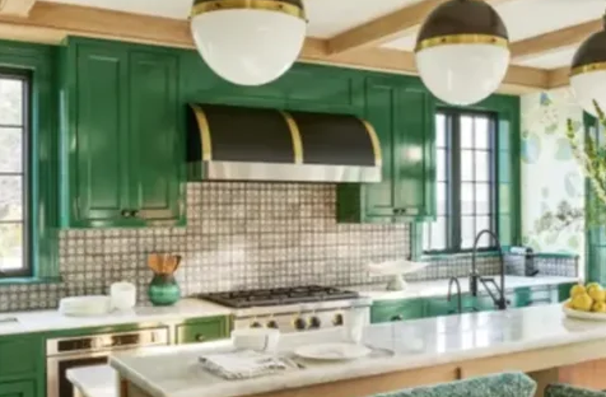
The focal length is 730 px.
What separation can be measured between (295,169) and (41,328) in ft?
5.39

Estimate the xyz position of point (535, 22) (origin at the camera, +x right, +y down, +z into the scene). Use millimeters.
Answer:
(1331, -1009, 4100)

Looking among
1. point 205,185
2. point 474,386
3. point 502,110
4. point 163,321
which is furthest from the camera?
point 502,110

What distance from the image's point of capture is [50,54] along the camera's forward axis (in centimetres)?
440

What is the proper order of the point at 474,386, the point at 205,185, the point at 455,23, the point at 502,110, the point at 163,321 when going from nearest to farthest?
the point at 474,386
the point at 455,23
the point at 163,321
the point at 205,185
the point at 502,110

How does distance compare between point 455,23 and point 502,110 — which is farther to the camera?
point 502,110

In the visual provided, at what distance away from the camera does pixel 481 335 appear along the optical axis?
241 cm

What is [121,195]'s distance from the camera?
4.24 meters

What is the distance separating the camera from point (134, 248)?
4.57 m

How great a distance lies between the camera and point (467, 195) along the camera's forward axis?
5859mm

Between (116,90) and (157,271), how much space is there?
1.05 m

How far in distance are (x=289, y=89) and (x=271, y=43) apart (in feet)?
8.84

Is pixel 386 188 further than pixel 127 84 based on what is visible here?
Yes

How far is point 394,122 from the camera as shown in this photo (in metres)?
5.13

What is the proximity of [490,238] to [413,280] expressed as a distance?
87 centimetres

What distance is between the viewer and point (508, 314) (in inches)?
113

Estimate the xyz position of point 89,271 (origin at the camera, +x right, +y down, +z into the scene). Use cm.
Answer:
(-124, 43, 444)

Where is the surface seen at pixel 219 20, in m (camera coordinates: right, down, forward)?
(-0.22, -0.48, 2.00)

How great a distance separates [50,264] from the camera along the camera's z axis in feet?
14.4

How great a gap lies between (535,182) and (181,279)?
294cm

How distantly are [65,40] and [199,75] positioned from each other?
76cm

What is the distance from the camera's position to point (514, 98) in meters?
5.95

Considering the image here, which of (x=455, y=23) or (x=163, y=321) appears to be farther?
(x=163, y=321)
